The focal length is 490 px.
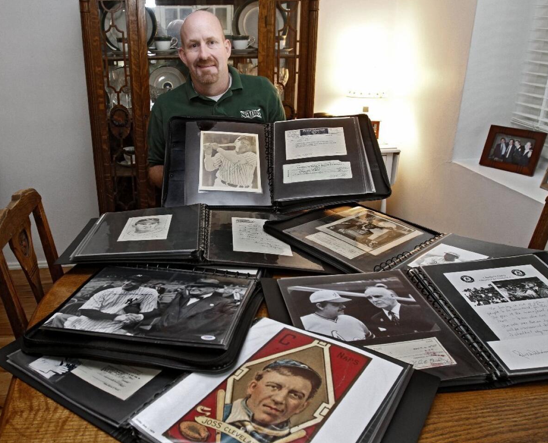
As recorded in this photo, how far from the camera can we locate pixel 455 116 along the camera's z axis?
2.25 meters

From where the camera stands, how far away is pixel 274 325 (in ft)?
2.53

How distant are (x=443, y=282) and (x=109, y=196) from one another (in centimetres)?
197

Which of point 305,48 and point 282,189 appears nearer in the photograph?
point 282,189

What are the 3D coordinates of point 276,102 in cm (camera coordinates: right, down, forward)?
(1, -49, 201)

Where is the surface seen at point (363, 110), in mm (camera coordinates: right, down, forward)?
(524, -650, 2846)

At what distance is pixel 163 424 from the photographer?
1.92 ft

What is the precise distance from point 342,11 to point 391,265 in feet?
7.17

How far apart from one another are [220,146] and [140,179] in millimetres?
1322

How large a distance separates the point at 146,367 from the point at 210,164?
66 centimetres

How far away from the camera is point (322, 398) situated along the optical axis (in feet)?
2.04

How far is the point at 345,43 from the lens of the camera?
281 centimetres

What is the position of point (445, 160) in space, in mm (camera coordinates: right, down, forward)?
(840, -297, 2377)

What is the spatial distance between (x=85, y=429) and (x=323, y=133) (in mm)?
932

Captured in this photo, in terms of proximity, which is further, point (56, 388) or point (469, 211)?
point (469, 211)

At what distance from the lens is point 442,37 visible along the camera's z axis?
92.5 inches

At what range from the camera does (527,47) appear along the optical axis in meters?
2.10

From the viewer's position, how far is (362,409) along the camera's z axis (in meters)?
0.61

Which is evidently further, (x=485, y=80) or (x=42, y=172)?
(x=42, y=172)

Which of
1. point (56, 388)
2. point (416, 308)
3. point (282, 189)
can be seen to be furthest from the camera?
point (282, 189)

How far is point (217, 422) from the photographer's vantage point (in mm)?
587

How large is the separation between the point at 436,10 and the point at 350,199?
65.9 inches

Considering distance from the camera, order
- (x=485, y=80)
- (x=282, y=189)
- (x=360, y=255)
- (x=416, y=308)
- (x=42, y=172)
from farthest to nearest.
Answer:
(x=42, y=172) > (x=485, y=80) > (x=282, y=189) > (x=360, y=255) > (x=416, y=308)
